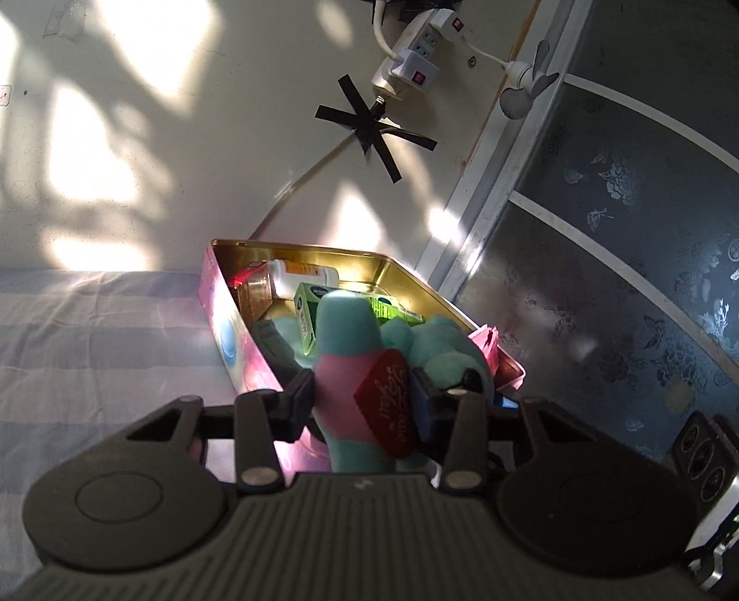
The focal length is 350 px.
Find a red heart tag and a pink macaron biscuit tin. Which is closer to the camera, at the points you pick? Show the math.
Red heart tag: at (386, 402), depth ~ 12.3 cm
Pink macaron biscuit tin: at (222, 319), depth ~ 31.7 cm
Comparison: 12.3 < 31.7
Closer: red heart tag
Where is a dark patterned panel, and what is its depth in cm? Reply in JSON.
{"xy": [593, 308], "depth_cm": 49.2}
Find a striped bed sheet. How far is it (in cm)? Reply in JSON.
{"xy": [93, 347], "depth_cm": 25.3}
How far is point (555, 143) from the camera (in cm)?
52.7
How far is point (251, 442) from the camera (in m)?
0.073
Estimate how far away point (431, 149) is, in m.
0.555
